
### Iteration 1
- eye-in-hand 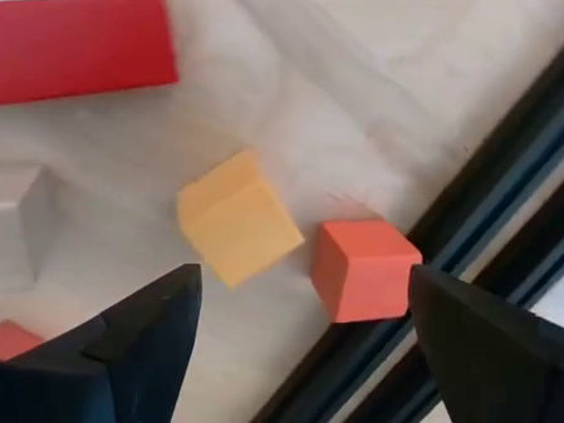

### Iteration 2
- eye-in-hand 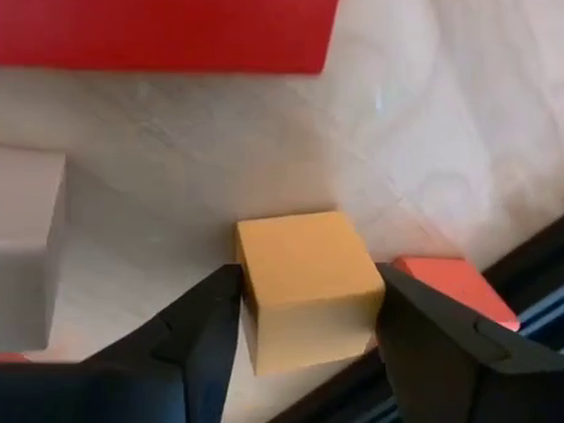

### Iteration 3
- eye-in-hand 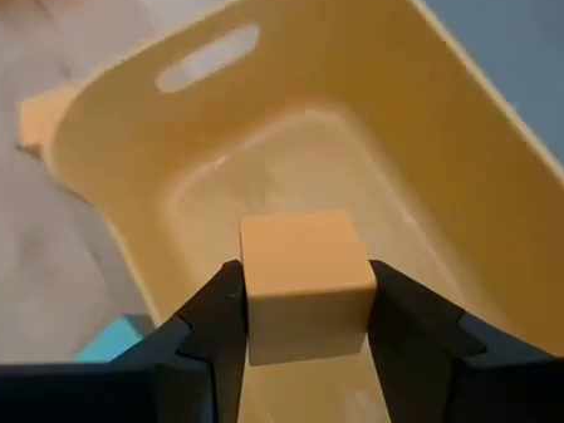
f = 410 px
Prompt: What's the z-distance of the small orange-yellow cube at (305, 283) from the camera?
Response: Estimated at 91 mm.

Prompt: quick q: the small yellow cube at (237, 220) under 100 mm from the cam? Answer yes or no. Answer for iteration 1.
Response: no

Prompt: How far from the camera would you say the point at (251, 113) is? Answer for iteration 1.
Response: Estimated at 143 mm.

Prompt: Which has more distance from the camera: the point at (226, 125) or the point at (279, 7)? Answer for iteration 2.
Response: The point at (226, 125).

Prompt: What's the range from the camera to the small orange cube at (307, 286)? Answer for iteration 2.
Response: The depth is 93 mm.

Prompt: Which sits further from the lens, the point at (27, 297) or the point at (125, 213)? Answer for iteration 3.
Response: Farther: the point at (27, 297)

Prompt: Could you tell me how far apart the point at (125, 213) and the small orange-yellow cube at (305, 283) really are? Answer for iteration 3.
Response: They're about 109 mm apart.

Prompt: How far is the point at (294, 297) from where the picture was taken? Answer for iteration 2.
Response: Roughly 90 mm.

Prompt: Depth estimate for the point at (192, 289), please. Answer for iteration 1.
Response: The point at (192, 289) sits about 95 mm away.

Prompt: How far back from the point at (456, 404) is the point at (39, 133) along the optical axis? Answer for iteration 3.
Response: Looks like 130 mm.

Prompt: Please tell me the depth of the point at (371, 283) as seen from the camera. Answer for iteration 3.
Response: 92 mm, roughly.

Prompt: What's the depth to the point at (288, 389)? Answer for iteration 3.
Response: I'd say 183 mm.

